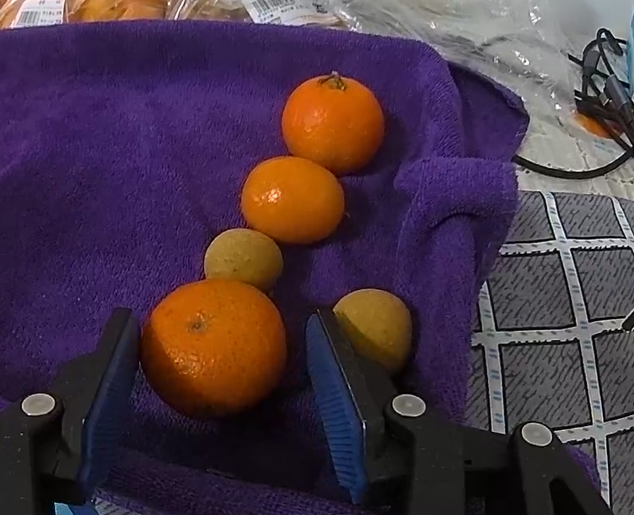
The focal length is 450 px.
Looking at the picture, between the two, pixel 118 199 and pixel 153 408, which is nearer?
pixel 153 408

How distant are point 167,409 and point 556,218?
0.173m

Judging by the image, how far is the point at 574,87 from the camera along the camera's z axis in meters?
0.254

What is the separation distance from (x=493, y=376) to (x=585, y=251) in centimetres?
7.4

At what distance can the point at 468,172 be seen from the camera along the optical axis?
132 mm

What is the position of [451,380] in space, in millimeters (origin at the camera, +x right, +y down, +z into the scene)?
(35, 31, 108)

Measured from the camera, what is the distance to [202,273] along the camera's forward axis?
0.153m

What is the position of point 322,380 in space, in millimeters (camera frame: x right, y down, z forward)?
(2, 29, 105)

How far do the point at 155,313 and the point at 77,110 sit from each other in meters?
0.154

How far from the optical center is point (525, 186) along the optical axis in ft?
0.634

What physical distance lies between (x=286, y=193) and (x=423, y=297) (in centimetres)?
5.6

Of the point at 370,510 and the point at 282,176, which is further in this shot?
the point at 282,176

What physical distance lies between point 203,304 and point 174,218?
0.066 metres

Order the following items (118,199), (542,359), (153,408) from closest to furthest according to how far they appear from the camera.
(153,408) → (542,359) → (118,199)

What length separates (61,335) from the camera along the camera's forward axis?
0.443 ft

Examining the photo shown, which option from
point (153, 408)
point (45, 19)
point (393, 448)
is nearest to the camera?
point (393, 448)

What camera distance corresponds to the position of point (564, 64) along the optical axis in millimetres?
248

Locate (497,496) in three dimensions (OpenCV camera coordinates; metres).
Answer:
(0.036, 0.045, 0.071)

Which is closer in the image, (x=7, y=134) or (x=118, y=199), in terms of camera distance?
(x=118, y=199)

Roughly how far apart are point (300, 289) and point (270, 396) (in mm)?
39

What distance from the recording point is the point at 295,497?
0.089 metres

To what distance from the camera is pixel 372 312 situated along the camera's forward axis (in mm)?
125

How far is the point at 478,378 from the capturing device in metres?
0.143
